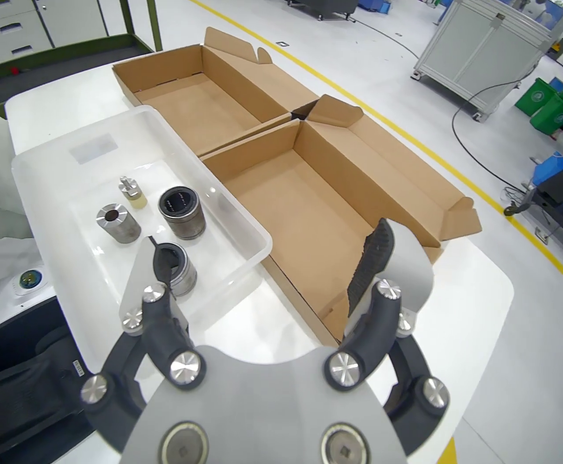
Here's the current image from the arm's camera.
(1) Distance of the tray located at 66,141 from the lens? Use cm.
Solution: around 26 centimetres
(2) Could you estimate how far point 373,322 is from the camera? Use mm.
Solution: around 74 millimetres
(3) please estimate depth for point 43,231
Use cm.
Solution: around 20 centimetres
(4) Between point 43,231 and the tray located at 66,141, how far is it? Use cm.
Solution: around 14 centimetres
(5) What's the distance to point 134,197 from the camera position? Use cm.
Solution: around 31 centimetres
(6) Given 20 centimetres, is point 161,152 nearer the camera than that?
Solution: no
